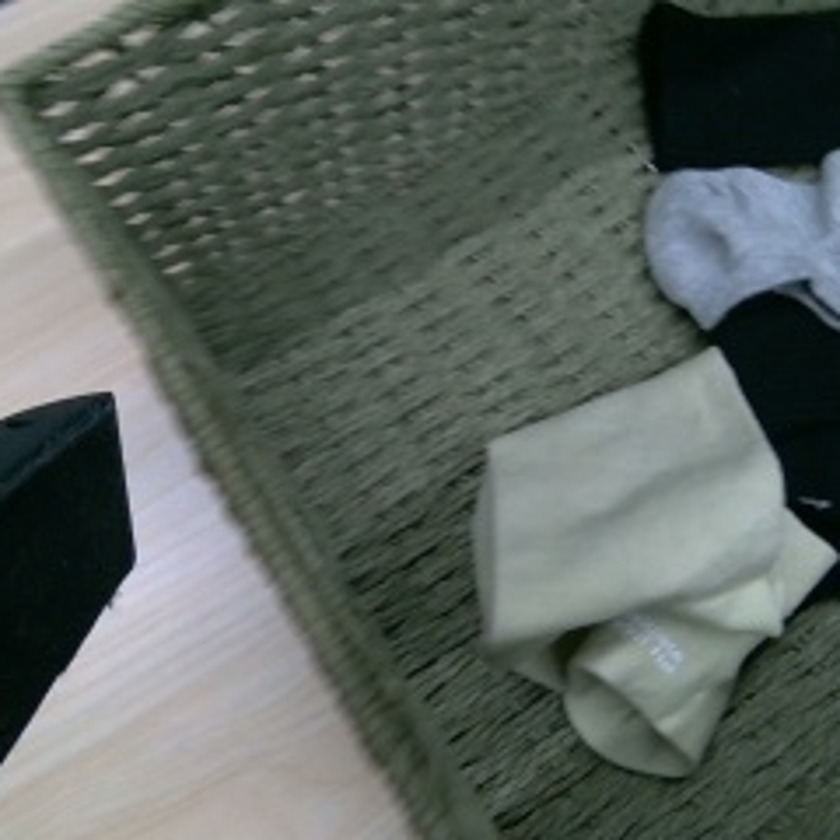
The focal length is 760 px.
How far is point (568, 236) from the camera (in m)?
0.29
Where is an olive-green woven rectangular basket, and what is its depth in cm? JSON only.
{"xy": [348, 180], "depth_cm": 28.3}
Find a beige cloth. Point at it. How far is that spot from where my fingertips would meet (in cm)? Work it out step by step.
Where the fingertips would meet: at (512, 433), depth: about 11.2 cm
Beige cloth: at (649, 558), depth: about 21.5 cm
Ahead = object depth - fingertip depth = 21.5 - 11.2 = 10.3 cm
Right of the fingertips: about 4.8 cm
Down from the fingertips: about 3.7 cm
Total distance = sqrt(ahead^2 + right^2 + down^2) = sqrt(10.3^2 + 4.8^2 + 3.7^2) = 12.0 cm
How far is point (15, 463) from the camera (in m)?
0.07
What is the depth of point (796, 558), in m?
0.23
